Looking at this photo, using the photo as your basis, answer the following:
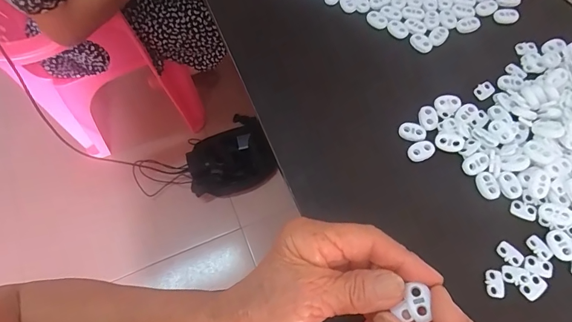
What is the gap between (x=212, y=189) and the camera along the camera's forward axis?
1080 mm

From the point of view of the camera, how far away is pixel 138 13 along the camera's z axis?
2.797ft

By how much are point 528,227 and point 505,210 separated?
19 millimetres

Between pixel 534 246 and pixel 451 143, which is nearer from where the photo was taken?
pixel 534 246

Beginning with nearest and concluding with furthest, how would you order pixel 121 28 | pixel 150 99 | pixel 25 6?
pixel 25 6
pixel 121 28
pixel 150 99

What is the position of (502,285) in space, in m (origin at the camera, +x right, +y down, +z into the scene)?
(0.155, 0.089, 0.268)

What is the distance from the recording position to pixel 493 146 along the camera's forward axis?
1.007 feet

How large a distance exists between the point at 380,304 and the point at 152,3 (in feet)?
2.831

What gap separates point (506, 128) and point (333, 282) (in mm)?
209

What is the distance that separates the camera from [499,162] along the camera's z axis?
11.86 inches

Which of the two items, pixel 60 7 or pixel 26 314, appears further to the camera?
pixel 60 7

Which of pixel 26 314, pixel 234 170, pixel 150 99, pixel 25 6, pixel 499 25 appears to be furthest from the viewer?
pixel 150 99

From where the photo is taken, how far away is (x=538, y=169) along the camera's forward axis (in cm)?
29.3

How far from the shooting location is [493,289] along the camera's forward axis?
267 mm

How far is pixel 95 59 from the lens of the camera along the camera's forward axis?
88.8 cm

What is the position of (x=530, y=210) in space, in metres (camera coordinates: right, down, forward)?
(0.189, 0.038, 0.289)

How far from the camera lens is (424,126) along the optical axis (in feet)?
1.053

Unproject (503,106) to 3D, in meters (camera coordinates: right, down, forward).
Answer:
(0.189, -0.047, 0.324)

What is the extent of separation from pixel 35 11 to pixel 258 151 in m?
0.629

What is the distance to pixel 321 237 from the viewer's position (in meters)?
0.215

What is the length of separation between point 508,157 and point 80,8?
2.301 ft

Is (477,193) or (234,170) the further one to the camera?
(234,170)

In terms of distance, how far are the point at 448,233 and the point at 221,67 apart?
42.48 inches
